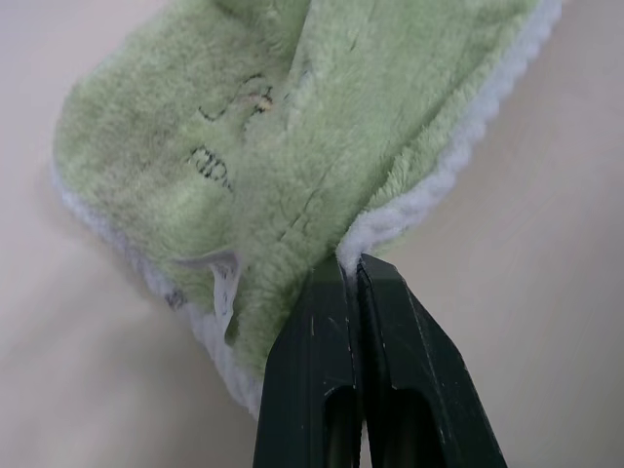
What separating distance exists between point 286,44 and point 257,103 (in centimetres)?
2.2

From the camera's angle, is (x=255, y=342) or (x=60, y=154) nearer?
(x=255, y=342)

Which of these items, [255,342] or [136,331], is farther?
[136,331]

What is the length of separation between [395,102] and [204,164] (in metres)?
0.07

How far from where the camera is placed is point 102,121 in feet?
0.45

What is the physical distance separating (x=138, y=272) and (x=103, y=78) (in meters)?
0.07

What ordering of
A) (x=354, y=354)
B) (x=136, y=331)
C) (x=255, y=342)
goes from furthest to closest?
1. (x=136, y=331)
2. (x=255, y=342)
3. (x=354, y=354)

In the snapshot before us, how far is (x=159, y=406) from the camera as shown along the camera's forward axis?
4.58 inches

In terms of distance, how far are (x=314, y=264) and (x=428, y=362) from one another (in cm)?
3.3

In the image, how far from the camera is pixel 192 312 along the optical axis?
0.399 feet

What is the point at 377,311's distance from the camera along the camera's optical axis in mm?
69

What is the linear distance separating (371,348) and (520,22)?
0.10 meters

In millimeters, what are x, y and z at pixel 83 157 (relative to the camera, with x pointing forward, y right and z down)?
(140, -83, -29)

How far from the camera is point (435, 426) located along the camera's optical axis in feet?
0.18

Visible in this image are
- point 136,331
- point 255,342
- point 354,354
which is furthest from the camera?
point 136,331

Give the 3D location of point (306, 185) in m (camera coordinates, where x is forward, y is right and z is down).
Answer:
(0.090, -0.001, -0.012)

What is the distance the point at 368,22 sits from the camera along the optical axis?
0.11 m

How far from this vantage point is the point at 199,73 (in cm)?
14.0

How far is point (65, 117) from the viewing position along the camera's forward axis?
139 millimetres

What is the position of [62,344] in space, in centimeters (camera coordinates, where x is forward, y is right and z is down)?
(13.6, -8.8, 3.9)

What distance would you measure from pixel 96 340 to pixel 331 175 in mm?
103

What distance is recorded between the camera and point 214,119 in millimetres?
139
